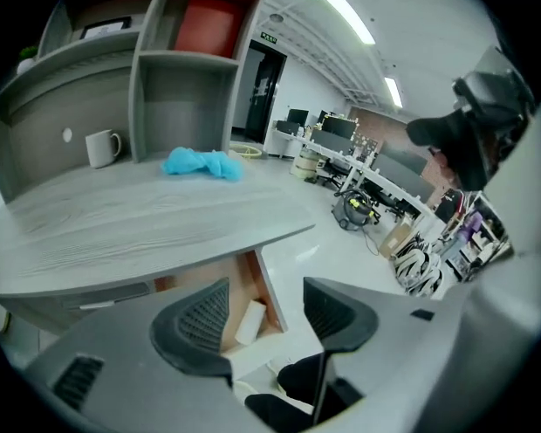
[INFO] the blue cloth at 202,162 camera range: 242 mm
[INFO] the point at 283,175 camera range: 2542 mm
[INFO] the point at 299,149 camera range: 2630 mm
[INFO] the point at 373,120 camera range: 2968 mm
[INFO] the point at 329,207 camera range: 1970 mm
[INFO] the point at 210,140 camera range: 400 mm
